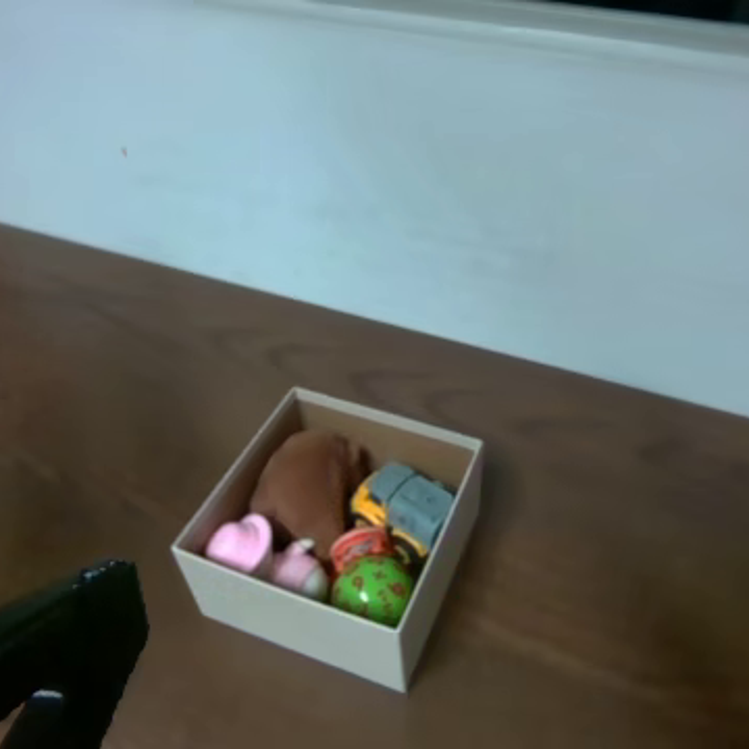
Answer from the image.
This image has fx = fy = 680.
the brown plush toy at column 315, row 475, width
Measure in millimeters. Around 77 millimeters
